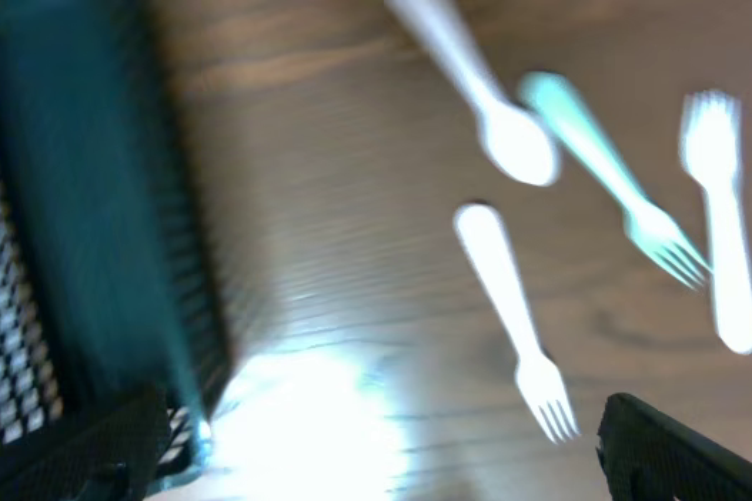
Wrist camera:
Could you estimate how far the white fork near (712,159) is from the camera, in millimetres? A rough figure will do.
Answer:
290
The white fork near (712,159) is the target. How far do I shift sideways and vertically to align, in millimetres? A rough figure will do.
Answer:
209 to the right, 6 up
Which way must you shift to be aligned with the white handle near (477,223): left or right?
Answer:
right
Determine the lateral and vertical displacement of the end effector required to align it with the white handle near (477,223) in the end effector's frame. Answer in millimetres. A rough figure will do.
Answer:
61 to the right, 33 down
